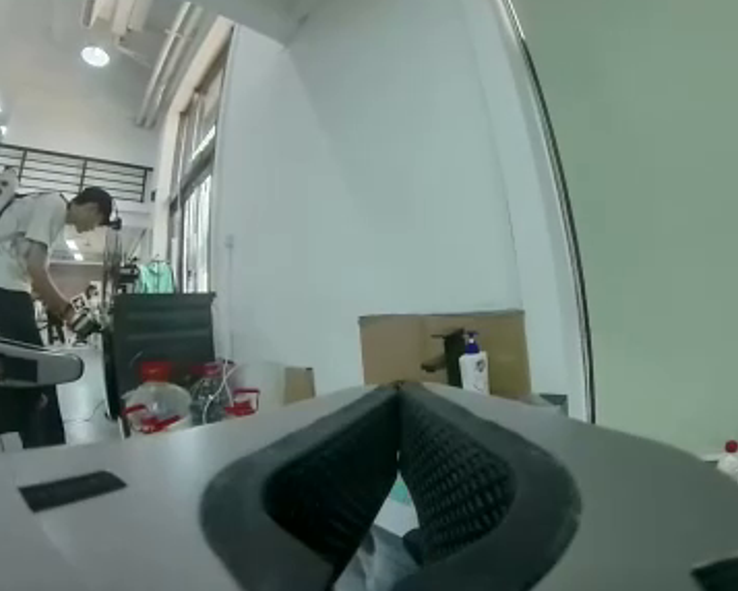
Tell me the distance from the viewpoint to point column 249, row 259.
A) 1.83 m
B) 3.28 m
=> A)
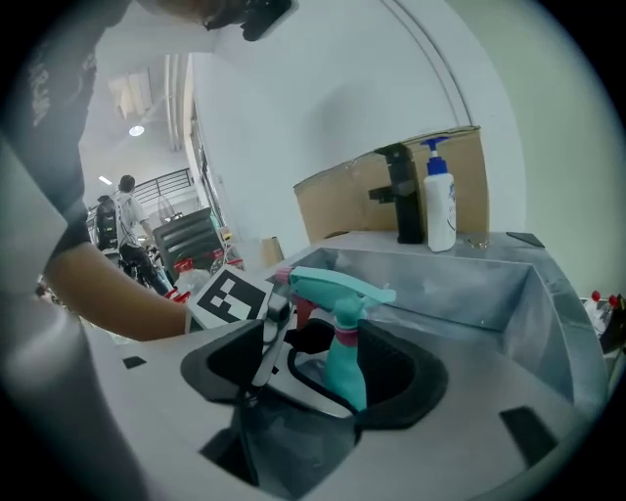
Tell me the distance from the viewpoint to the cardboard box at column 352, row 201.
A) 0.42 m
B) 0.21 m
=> A)
